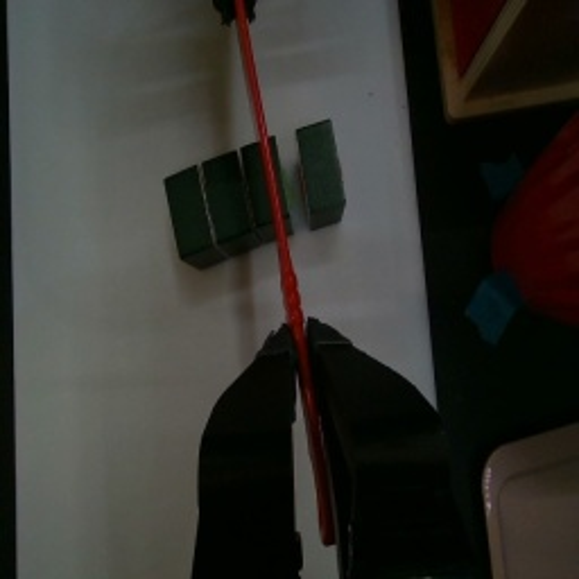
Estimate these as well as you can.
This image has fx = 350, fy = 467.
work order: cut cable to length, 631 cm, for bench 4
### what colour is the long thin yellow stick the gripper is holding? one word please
red

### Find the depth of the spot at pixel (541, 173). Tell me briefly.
Looks like 16.2 centimetres.

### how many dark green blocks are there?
there are four dark green blocks.

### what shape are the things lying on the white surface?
they're rectangular blocks.

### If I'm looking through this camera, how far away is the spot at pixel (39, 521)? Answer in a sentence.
It's 22.4 centimetres away.

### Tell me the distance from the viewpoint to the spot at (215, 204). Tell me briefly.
About 19.4 centimetres from the camera.

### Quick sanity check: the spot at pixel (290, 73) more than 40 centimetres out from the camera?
No.

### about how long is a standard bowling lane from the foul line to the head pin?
it's about 18 metres, or 60 feet.

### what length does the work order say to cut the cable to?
631 cm

